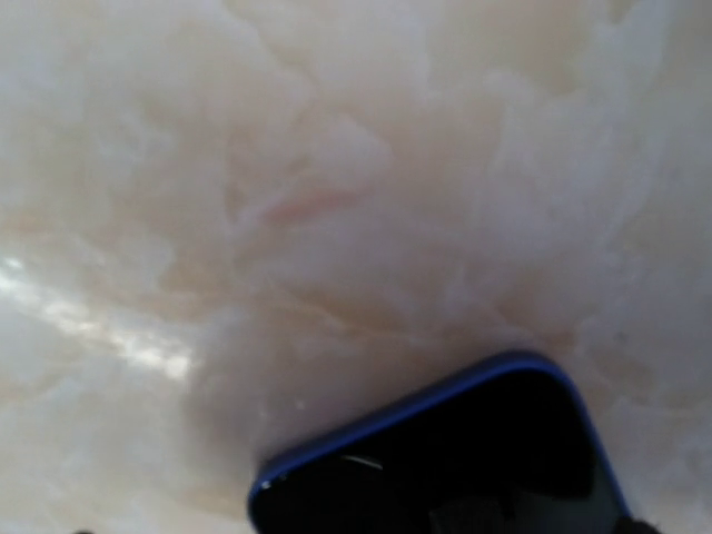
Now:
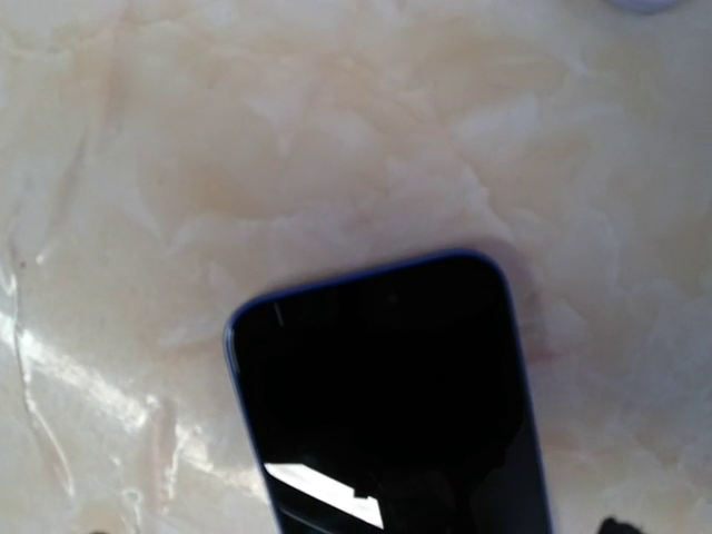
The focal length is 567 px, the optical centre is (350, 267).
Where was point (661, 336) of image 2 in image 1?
[514, 156]
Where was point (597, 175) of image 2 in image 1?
out of view
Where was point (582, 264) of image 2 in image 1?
[366, 61]
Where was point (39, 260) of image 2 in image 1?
out of view
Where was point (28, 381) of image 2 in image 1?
out of view
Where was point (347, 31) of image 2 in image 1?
out of view
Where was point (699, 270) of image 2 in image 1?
[564, 52]
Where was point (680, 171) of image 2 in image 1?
out of view
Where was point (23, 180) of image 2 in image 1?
out of view
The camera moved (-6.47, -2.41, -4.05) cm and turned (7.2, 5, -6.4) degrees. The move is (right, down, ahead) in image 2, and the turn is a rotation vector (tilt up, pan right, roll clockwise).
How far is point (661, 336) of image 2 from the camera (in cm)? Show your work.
In image 1: (514, 156)
Lens distortion: too large to triangulate
Estimated depth ≈ 14.8 cm
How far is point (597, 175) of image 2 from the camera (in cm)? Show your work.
In image 1: out of view, so can't triangulate
Estimated depth ≈ 14.4 cm
